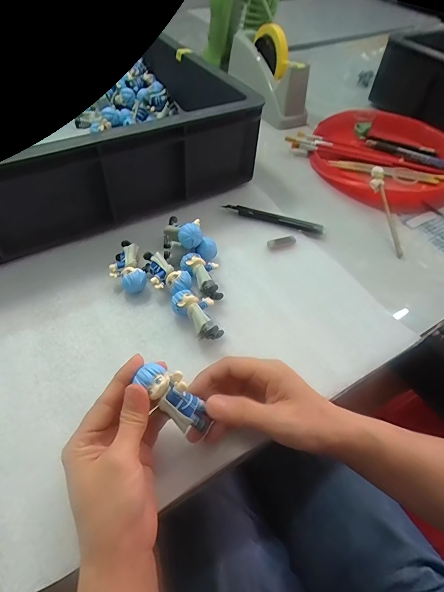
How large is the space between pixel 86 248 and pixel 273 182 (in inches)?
12.07

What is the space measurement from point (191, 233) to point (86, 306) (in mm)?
139

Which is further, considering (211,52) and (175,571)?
(211,52)

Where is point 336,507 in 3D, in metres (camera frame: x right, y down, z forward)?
(0.135, 0.251, 0.410)

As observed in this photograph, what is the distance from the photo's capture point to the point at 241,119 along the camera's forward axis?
1.491ft

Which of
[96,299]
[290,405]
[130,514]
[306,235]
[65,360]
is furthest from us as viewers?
[306,235]

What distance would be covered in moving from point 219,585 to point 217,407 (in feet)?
0.789

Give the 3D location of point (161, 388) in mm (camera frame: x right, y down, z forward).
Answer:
(-43, 66, 248)

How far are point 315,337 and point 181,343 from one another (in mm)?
141

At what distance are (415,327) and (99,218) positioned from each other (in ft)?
1.289

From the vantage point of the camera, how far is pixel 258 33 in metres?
0.674

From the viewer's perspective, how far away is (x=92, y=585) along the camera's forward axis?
198mm

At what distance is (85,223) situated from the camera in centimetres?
43.0

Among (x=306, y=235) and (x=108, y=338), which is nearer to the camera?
(x=108, y=338)

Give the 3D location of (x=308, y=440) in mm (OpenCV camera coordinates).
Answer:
(61, 103, 245)

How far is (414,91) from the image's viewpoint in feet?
2.239

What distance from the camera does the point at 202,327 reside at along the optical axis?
13.21 inches

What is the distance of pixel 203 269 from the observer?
15.04 inches

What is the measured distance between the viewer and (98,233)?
0.444 meters

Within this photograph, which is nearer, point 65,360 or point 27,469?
point 27,469

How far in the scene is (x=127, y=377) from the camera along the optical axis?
0.830 ft

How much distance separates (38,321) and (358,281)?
0.364m

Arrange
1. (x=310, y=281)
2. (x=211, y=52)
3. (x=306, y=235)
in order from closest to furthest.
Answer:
1. (x=310, y=281)
2. (x=306, y=235)
3. (x=211, y=52)
